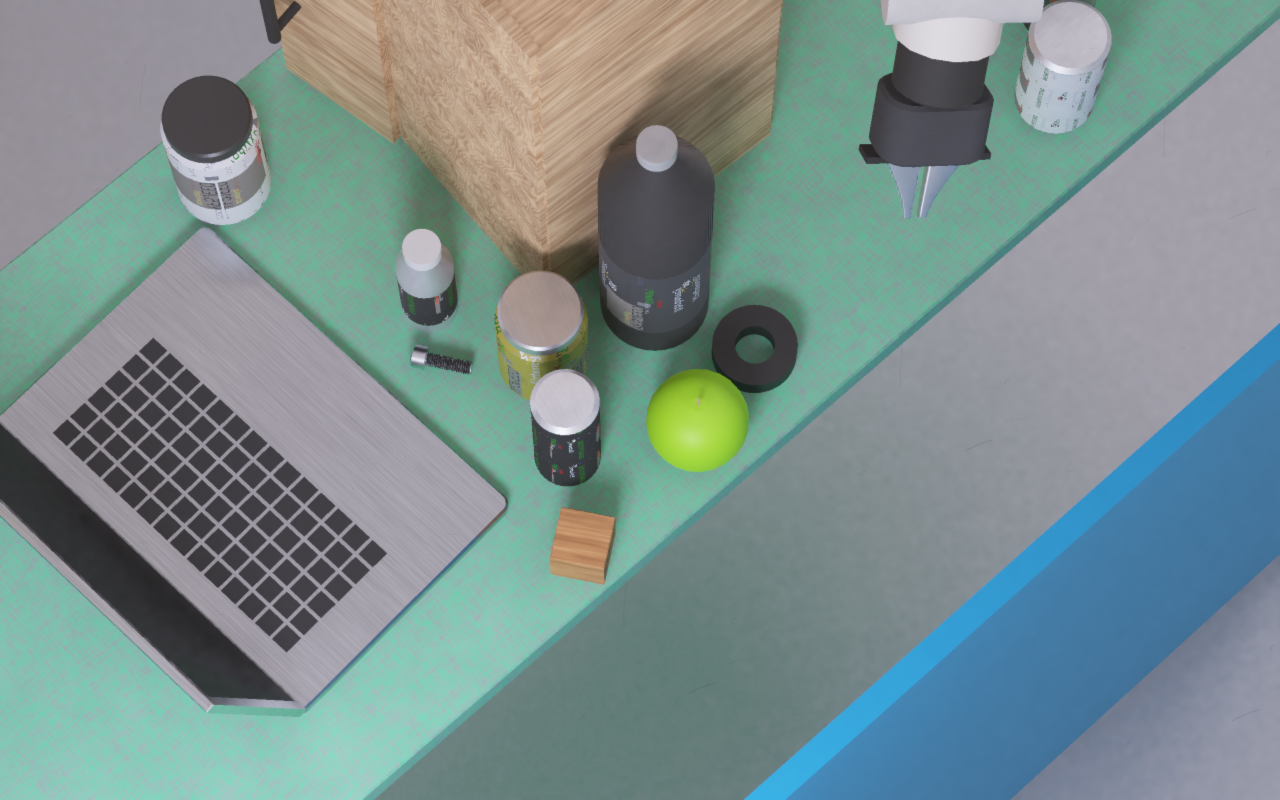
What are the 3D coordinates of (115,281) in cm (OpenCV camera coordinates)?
(-42.4, -9.6, 291.7)

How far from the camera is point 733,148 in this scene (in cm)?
292.4

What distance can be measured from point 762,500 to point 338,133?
0.949 meters

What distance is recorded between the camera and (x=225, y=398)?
2871mm

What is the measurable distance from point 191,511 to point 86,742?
199mm

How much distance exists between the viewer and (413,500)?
2.842 m

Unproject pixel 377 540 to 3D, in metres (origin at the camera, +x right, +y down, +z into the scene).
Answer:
(-0.206, 0.110, 2.831)

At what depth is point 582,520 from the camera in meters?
2.804

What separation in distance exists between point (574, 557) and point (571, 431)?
0.375 ft

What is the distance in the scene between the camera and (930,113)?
2.687m

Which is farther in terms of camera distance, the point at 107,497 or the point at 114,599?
the point at 107,497

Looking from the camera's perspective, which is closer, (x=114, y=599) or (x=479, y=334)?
(x=114, y=599)

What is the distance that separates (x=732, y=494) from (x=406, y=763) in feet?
3.406

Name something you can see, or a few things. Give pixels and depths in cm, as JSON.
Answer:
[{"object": "can", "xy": [566, 427], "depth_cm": 273.3}, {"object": "bolt", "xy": [438, 361], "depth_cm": 288.0}]

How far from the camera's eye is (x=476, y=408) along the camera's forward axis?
288.1cm

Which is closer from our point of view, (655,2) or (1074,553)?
(655,2)

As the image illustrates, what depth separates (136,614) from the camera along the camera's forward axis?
263.9 cm

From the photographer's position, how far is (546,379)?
274.7 cm
